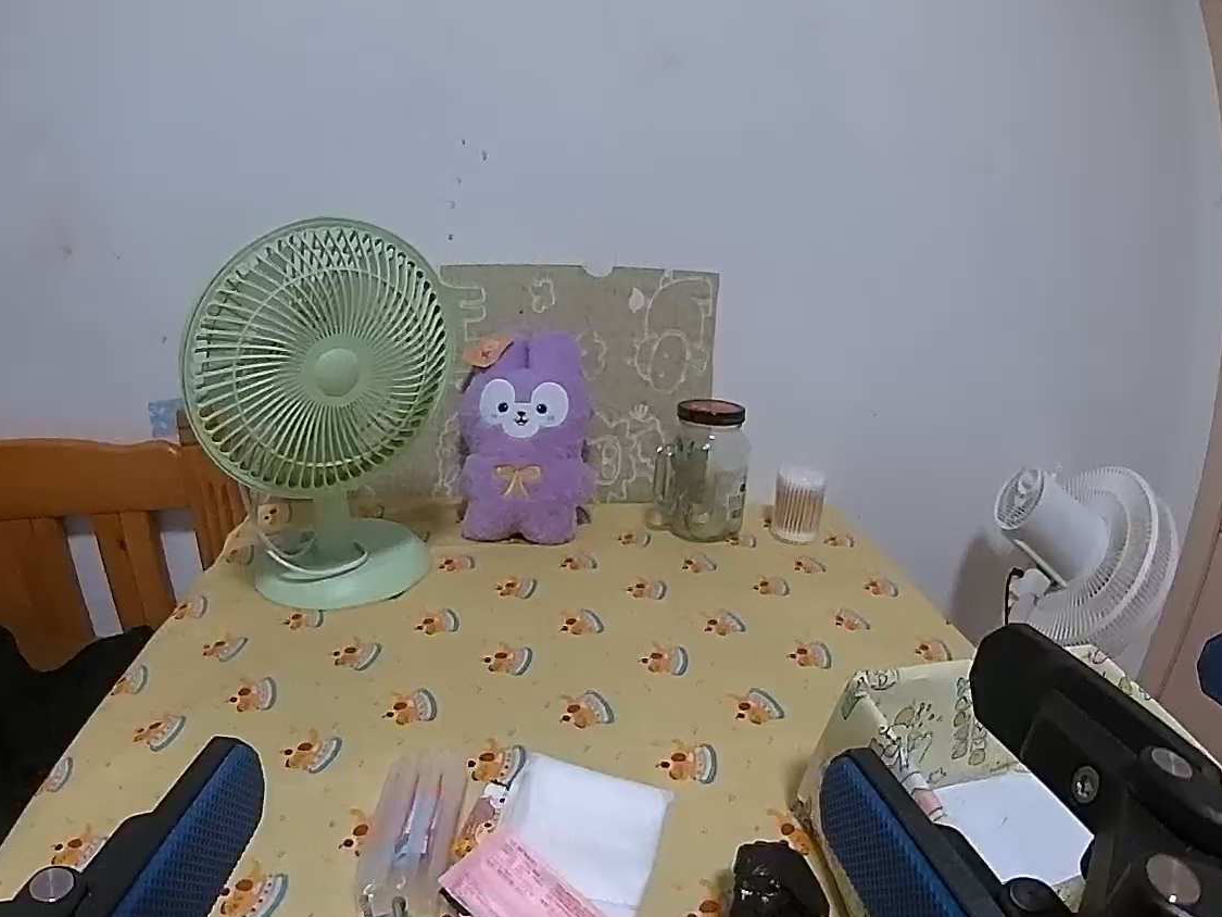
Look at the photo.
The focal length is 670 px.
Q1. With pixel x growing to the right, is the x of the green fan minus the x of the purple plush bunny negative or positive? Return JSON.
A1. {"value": "negative"}

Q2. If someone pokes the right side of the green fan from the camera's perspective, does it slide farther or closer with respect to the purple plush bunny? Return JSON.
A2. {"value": "farther"}

